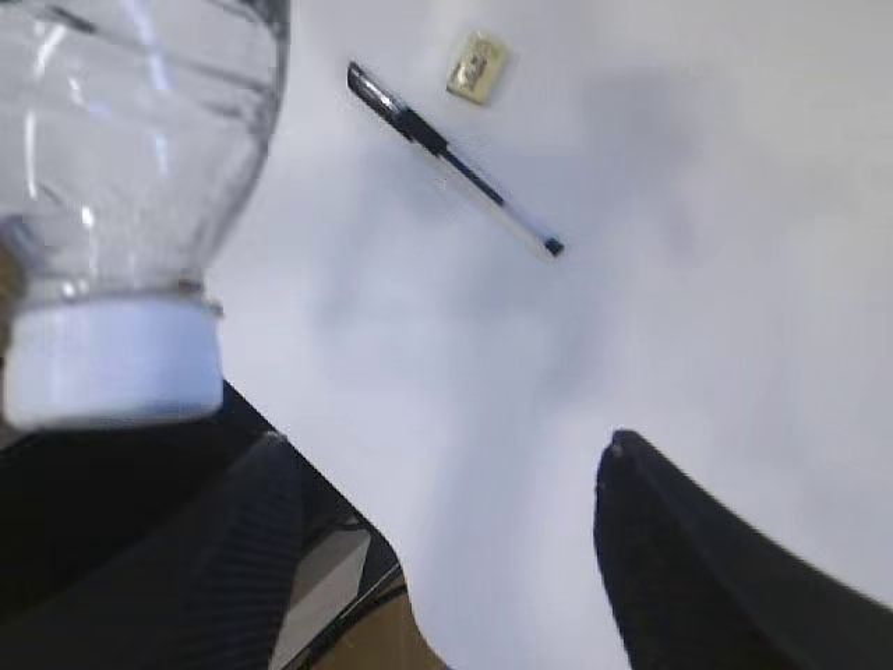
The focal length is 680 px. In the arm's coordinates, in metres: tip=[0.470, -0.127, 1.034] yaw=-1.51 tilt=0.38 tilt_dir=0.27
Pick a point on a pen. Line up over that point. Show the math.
Pen: pixel (370, 91)
Going straight down, the gripper lands at: (472, 331)
Gap right in the image ≈ -0.054 m
Gap up in the image ≈ 0.128 m
Image right, in the arm's axes = (cos(yaw), sin(yaw)) = (cos(-1.51), sin(-1.51)) = (0.061, -0.998)
Image up, in the arm's axes = (-sin(yaw), cos(yaw)) = (0.998, 0.061)
Move = gap right × image right + gap up × image up = -0.054 × (0.061, -0.998) + 0.128 × (0.998, 0.061) = (0.124, 0.062) m
Target = tip + move = (0.470, -0.127) + (0.124, 0.062) = (0.594, -0.065) m
Length of the move = √(0.124² + 0.062²) = 0.139 m
Lined up before moving (within 0.02 m)? 0.139 ≥ 0.02, so no
